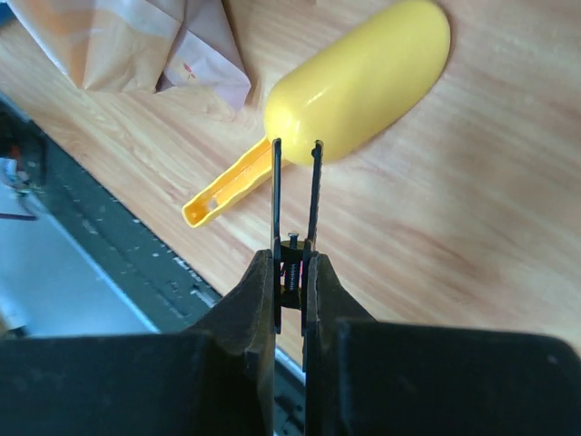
| point (33, 234) or the scoop at (353, 86) nearer camera | the scoop at (353, 86) |
| point (493, 300) or point (359, 253) nearer camera | point (493, 300) |
| point (438, 264) or point (450, 20) nearer camera | point (450, 20) |
